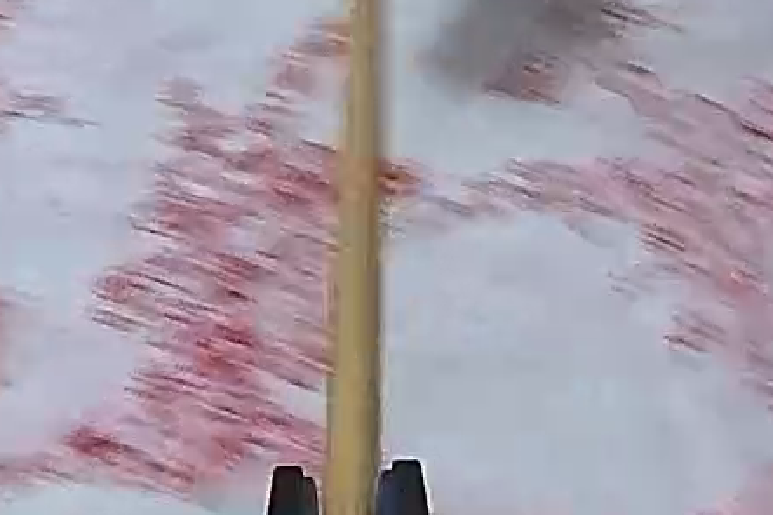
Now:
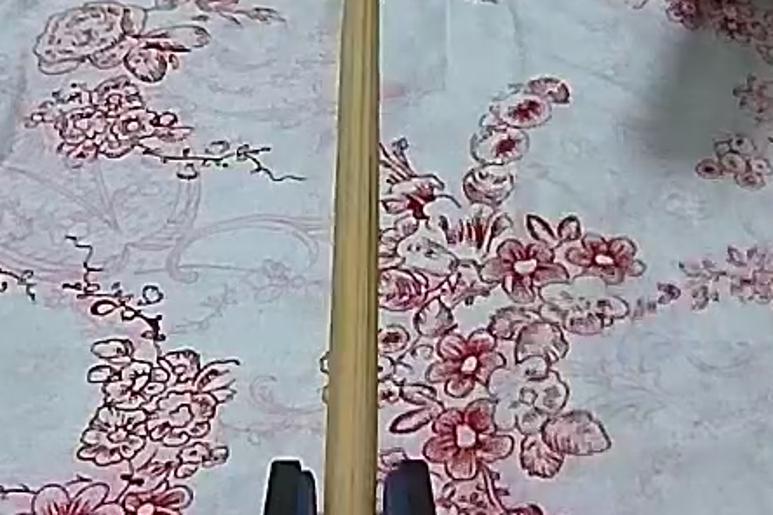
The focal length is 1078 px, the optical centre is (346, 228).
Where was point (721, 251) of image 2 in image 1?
[503, 164]
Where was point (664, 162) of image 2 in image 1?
[454, 85]
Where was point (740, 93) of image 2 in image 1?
[545, 14]
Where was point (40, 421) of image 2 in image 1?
out of view
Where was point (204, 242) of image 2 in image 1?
out of view
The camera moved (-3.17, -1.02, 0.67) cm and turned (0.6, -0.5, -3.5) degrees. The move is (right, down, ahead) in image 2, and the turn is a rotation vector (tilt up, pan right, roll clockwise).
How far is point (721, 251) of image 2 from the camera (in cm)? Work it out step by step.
Same point in image 1: (503, 164)
Lens distortion: too large to triangulate
Depth by eye ≈ 16.6 cm
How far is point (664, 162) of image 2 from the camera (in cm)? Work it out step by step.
Same point in image 1: (454, 85)
Lens distortion: too large to triangulate
Depth by eye ≈ 17.7 cm
